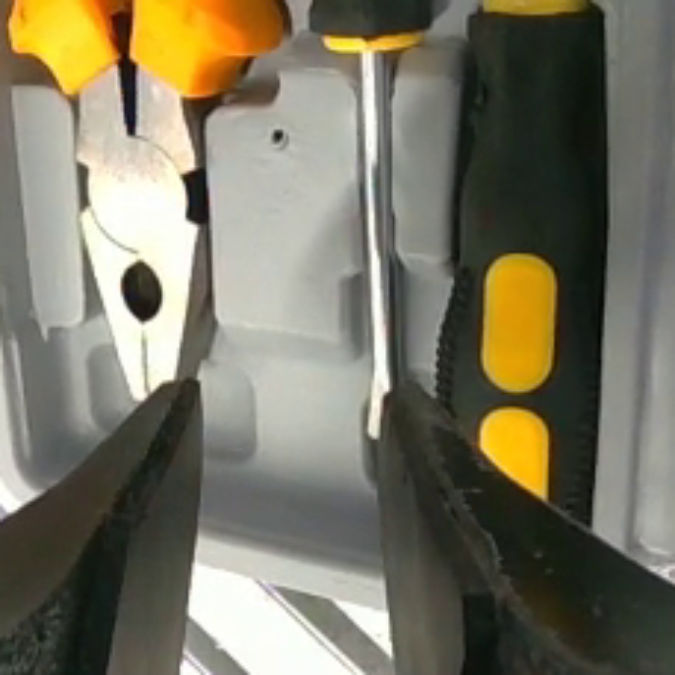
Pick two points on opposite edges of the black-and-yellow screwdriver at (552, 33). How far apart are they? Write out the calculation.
Actual size: about 1.8 cm
Opposite edges: (469, 30), (602, 36)
Size in pixels = sqrt((602 - 469)^2 + (36 - 30)^2) = 133 px
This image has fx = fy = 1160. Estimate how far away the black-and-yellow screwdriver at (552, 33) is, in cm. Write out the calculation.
Depth = focal length * actual size / size in pixels = 1160 * 1.8 / 133 = 15.7 cm
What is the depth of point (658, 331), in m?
0.155
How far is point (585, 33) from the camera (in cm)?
14.9
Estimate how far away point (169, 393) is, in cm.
14.0
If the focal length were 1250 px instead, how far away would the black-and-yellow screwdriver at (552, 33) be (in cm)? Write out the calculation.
Depth = focal length * actual size / size in pixels = 1250 * 1.8 / 133 = 16.9 cm
